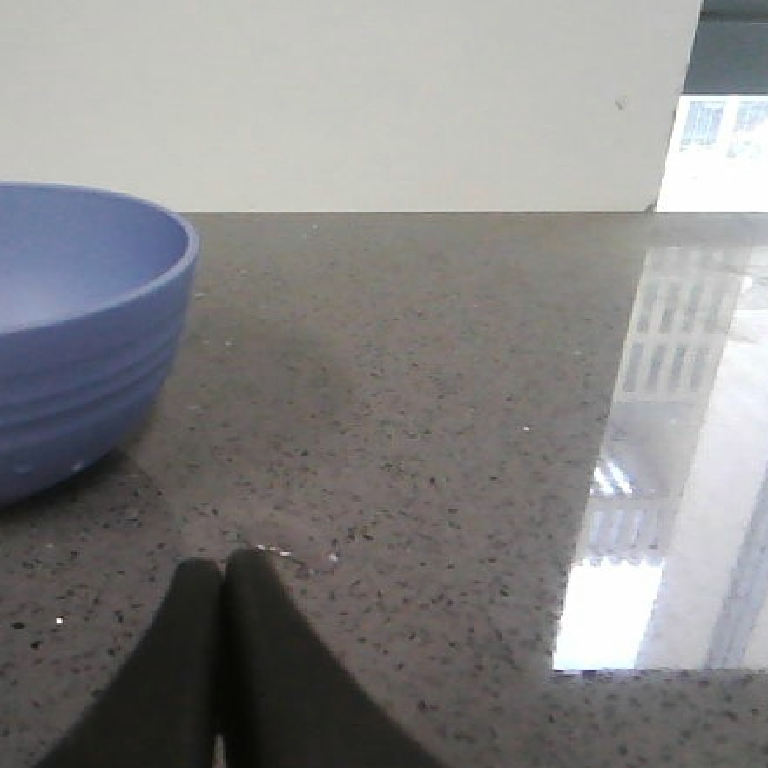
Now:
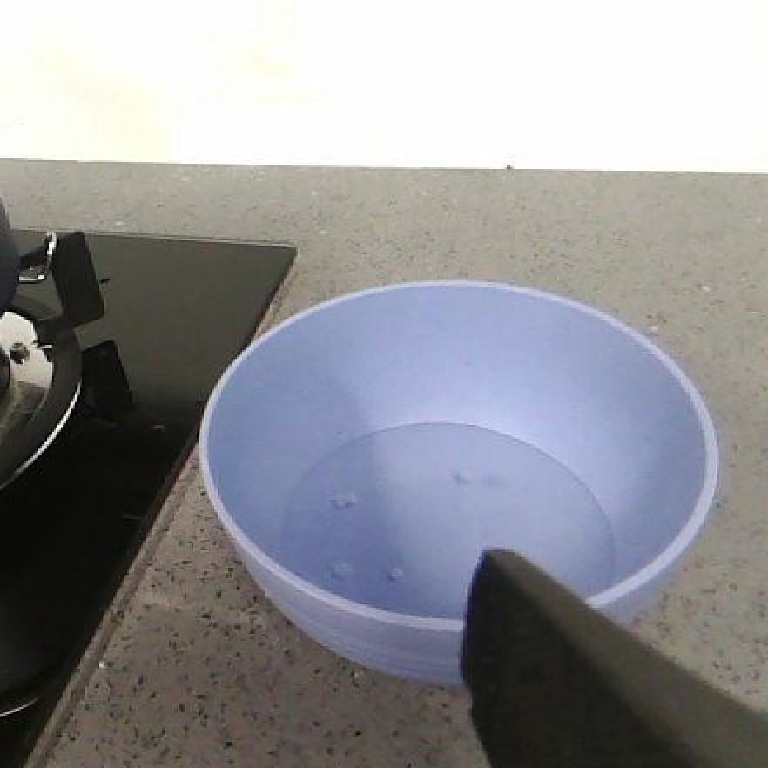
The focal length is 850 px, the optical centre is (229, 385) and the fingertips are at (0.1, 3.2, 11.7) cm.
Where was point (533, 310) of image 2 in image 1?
[57, 202]
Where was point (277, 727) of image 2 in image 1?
out of view
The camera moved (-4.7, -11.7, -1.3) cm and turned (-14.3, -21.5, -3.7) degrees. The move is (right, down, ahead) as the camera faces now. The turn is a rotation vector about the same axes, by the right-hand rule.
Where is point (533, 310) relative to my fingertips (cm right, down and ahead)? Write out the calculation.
Match in image 1: (57, 202)
Lens distortion: small
With the camera's turn undone = (57, 202) rotated by (14.3, 21.5, 3.7) degrees = (401, -41)
Disparity in y = -41 - 310 = -351 px
Pixels from centre = -41 - 385 = -426 px
Depth = (focal length * move down - pixels from centre * move ahead) / disparity = (850 * (-11.7) - (-426) * (-1.3)) / (-351) = (-9945 - 553.8) / (-351) = -10498.8 / (-351) = 29.9 cm
Right of the camera = (x - centre x) * depth / focal length = (533 - 229) * 29.9 / 850 = 10.7 cm
Down from the camera = (y - centre y) * depth / focal length = (310 - 385) * 29.9 / 850 = -2.6 cm
Offset = (right, down, depth) - fingertips = (10.7, -2.6, 29.9) - (0.1, 3.2, 11.7) = (10.6, -5.8, 18.2) cm
Between the fingers? no
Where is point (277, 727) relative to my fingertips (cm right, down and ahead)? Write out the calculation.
Match in image 1: out of view, so can't triangulate
Depth ≈ 26.9 cm
Right of the camera = (x - centre x) * depth / focal length = (277 - 229) * 26.9 / 850 = 1.5 cm
Down from the camera = (y - centre y) * depth / focal length = (727 - 385) * 26.9 / 850 = 10.8 cm
Offset = (right, down, depth) - fingertips = (1.5, 10.8, 26.9) - (0.1, 3.2, 11.7) = (1.4, 7.6, 15.2) cm
Between the fingers? no
